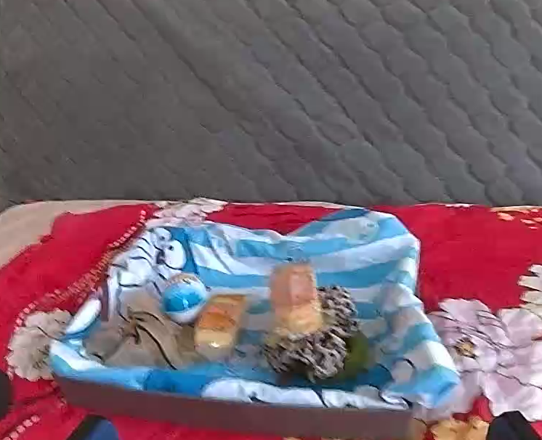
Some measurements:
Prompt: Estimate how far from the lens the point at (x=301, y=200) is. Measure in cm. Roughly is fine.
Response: 72 centimetres

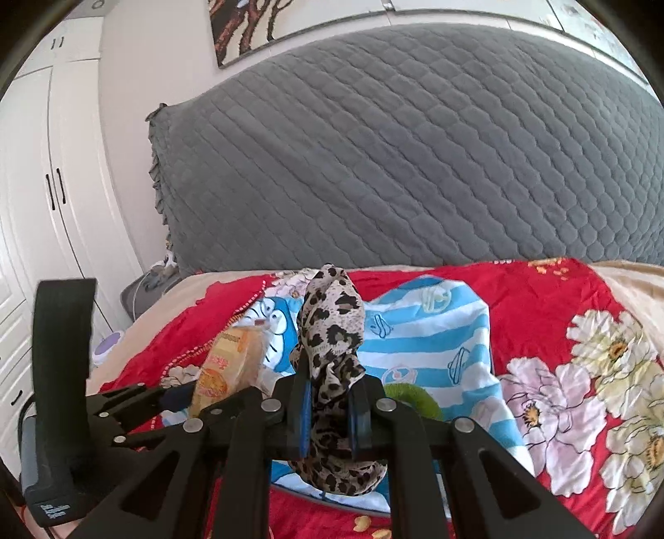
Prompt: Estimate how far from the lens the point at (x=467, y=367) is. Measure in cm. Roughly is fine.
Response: 19 centimetres

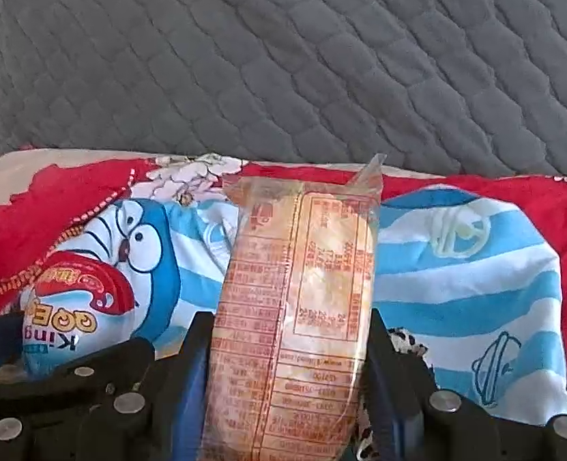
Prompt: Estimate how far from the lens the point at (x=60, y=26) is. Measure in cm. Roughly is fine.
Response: 51 centimetres

